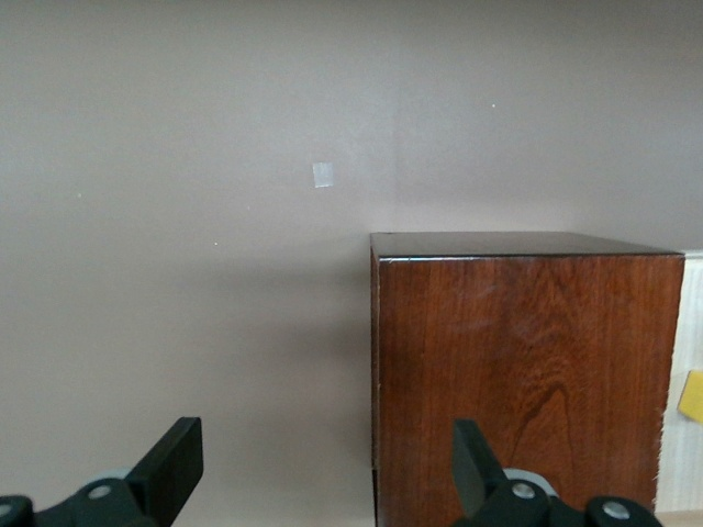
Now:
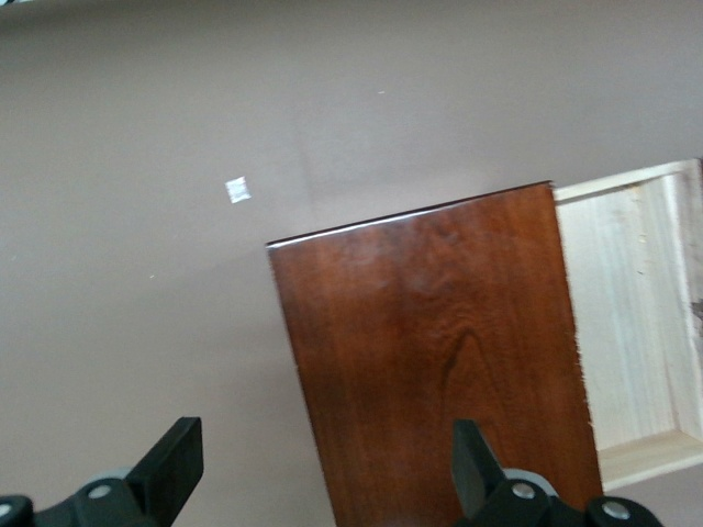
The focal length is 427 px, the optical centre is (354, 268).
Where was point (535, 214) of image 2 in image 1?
[658, 284]
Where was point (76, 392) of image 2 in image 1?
[116, 343]
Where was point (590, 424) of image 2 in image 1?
[654, 500]
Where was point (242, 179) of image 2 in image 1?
[329, 164]
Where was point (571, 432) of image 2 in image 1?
hidden
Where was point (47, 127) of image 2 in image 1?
[140, 67]
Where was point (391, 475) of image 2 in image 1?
[445, 509]
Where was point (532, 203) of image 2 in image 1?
[658, 273]
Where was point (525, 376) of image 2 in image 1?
[603, 440]
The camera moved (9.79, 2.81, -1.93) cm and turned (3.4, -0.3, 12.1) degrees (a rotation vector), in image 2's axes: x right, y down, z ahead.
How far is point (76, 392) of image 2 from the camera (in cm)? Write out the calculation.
Same point in image 1: (116, 343)
Lens distortion: small
Corrected for the turn = (116, 343) rotated by (-3.4, 0.3, -12.1) degrees = (139, 418)
Disparity in x = 139 - 76 = 63 px
Pixels from centre = 139 - 354 = -215 px
Depth = (focal length × move right - pixels from centre × move ahead) / disparity = (427 × 9.79 - (-215) × (-1.93)) / 63 = (4180.33 - 414.95) / 63 = 3765.38 / 63 = 59.8 cm
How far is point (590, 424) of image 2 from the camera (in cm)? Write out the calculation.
Same point in image 1: (654, 500)
Lens distortion: small
Corrected for the turn = (654, 500) rotated by (-3.4, 0.3, -12.1) degrees = (713, 463)
Disparity in x = 713 - 590 = 123 px
Pixels from centre = 713 - 354 = 359 px
Depth = (focal length × move right - pixels from centre × move ahead) / disparity = (427 × 9.79 - 359 × (-1.93)) / 123 = (4180.33 - (-692.87)) / 123 = 4873.2 / 123 = 39.6 cm
